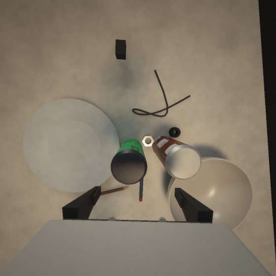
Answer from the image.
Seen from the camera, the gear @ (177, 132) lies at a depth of 10.9in.
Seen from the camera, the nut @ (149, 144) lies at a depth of 10.9in.
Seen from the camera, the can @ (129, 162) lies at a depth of 6.1in.
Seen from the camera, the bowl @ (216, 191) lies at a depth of 11.7in.
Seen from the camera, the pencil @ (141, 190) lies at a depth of 11.6in.
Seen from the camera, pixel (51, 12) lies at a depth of 9.8in.
